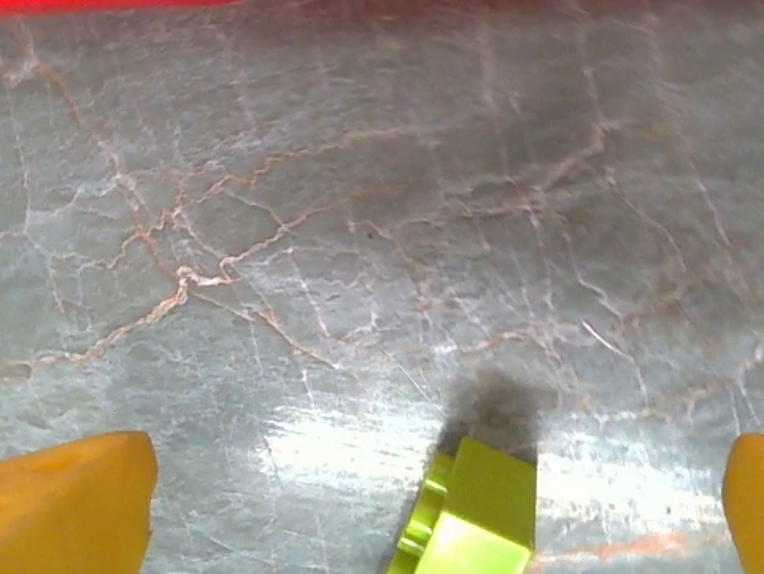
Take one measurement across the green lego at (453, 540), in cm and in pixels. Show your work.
Physical size ≈ 2.4 cm
Opposite edges: (408, 522), (522, 569)
Size in the image = √((522 - 408)² + (569 - 522)²) = 123 px
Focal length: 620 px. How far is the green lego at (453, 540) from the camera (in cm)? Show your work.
Distance = focal length × physical size / size in the image = 620 × 2.4 / 123 = 12.1 cm
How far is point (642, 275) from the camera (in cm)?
13.6
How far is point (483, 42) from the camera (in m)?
0.136
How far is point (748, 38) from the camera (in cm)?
12.7
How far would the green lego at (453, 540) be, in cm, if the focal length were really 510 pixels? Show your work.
Distance = focal length × physical size / size in the image = 510 × 2.4 / 123 = 10.0 cm
